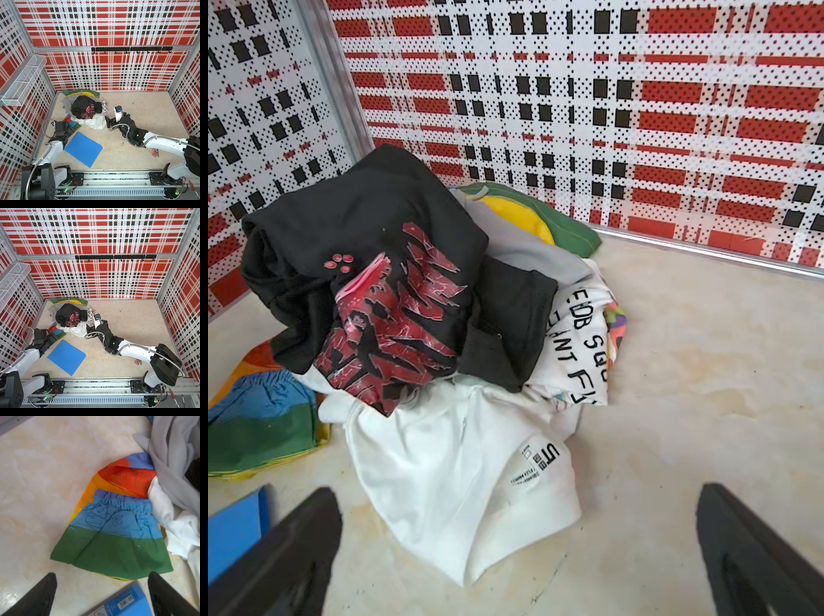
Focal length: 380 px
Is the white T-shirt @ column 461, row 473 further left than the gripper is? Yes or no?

Yes.

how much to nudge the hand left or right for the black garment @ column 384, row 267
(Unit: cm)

Left by 8.7 centimeters.

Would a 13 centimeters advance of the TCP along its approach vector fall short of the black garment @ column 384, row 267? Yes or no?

Yes.

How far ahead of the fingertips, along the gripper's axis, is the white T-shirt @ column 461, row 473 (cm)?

13.8 centimeters.

